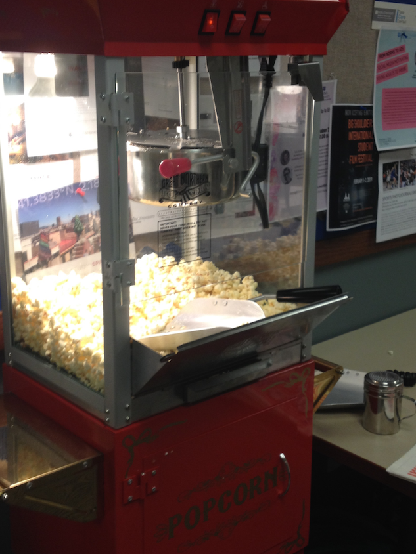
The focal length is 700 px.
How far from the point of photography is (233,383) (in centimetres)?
103

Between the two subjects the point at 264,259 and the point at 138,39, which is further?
the point at 264,259

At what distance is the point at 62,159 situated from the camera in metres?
0.92

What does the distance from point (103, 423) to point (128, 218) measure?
284 millimetres

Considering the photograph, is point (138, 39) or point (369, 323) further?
point (369, 323)

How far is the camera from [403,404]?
4.89ft

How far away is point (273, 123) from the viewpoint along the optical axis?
1023mm

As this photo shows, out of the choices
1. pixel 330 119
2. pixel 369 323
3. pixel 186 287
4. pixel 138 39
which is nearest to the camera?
pixel 138 39

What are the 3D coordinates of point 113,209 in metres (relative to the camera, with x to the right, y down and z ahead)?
(-0.11, -0.08, 0.84)

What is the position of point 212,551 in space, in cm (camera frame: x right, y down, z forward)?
(1, 42, 107)

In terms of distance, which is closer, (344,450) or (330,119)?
(344,450)

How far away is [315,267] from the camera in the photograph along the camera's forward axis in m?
1.81

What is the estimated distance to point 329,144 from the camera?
1.73 meters

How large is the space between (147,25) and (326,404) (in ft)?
3.01

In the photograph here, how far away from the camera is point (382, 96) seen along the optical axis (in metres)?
1.82

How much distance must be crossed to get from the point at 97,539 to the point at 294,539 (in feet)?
1.28

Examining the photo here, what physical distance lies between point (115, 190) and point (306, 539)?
75 cm

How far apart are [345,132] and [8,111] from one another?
1.01 m

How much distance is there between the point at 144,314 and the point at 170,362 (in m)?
0.09

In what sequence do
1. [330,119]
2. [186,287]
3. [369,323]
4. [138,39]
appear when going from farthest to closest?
[369,323] > [330,119] > [186,287] > [138,39]

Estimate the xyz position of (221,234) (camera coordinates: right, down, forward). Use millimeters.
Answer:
(20, -61, 1007)

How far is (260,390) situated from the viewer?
1.08 metres

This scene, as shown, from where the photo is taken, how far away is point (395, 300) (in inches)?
83.7
